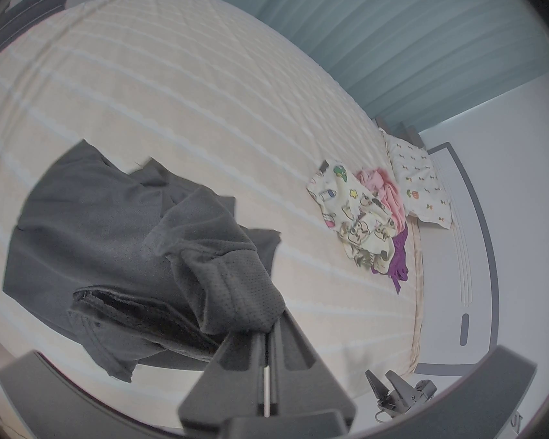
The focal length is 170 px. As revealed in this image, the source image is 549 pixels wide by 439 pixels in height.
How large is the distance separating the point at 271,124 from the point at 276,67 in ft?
1.063

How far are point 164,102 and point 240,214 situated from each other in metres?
0.220

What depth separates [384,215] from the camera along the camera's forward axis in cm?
34.6

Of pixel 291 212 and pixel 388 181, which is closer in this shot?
pixel 291 212

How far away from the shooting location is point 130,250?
0.127 m

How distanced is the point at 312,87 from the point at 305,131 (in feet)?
1.072

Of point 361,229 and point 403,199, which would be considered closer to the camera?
point 361,229

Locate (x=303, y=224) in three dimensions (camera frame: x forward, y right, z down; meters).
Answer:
(0.304, 0.053, 0.009)

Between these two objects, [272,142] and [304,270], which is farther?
[272,142]

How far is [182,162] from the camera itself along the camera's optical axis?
0.655ft

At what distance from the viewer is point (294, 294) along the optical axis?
0.836 feet

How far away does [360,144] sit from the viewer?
63.3cm

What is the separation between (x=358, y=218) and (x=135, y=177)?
391 millimetres

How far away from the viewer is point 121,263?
0.120 metres

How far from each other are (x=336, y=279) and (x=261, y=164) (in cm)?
26.7

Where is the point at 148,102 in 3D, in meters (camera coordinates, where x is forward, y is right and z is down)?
(0.182, -0.190, -0.179)

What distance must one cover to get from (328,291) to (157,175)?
33.3 centimetres

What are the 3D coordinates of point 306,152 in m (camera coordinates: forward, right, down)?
(0.370, 0.075, -0.155)

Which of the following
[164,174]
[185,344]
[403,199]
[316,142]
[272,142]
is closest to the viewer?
[185,344]

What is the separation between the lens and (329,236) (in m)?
0.340

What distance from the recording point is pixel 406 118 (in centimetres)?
116.2

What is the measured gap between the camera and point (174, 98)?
0.210 meters

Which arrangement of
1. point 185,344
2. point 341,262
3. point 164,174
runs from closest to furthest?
point 185,344 < point 164,174 < point 341,262
